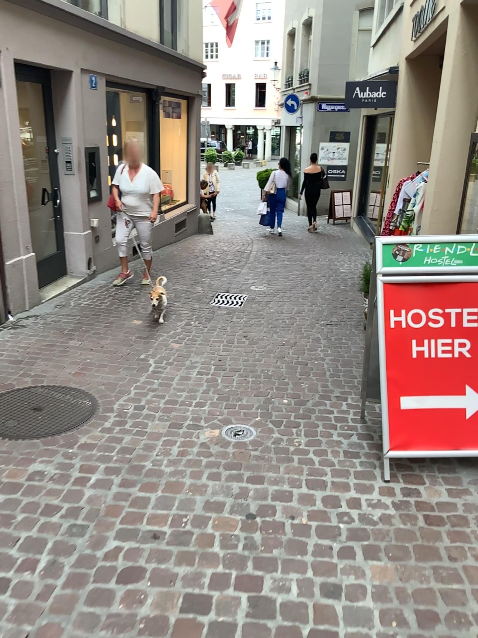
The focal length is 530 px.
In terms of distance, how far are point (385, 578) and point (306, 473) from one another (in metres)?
0.75

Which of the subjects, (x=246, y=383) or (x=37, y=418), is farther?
(x=246, y=383)

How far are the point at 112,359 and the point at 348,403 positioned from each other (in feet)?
6.05

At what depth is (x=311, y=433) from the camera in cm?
307

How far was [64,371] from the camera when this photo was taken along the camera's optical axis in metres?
3.86

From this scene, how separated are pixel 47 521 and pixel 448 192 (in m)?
3.89

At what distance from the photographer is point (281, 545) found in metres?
2.15

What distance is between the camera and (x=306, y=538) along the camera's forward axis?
7.18 ft

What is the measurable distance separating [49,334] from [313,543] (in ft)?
10.4

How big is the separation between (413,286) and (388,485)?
98cm

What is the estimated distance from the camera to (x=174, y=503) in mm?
2428

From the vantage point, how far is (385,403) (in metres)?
2.63

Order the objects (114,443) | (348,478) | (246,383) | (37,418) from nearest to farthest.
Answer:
(348,478)
(114,443)
(37,418)
(246,383)

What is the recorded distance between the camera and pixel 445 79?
4.30 metres

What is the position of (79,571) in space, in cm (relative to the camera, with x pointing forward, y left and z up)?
(202, 60, -99)

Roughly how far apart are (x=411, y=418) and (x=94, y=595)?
5.38 feet

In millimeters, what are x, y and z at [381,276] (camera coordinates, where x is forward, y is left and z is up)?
(2660, -718, 177)

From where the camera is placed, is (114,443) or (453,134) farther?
(453,134)

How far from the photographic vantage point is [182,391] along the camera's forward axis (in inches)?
143

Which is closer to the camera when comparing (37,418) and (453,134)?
(37,418)

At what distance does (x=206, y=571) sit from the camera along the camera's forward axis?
6.61 feet

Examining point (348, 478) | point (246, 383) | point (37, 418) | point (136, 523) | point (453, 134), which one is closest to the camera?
point (136, 523)

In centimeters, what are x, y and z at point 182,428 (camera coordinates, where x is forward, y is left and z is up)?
(312, 33, -69)
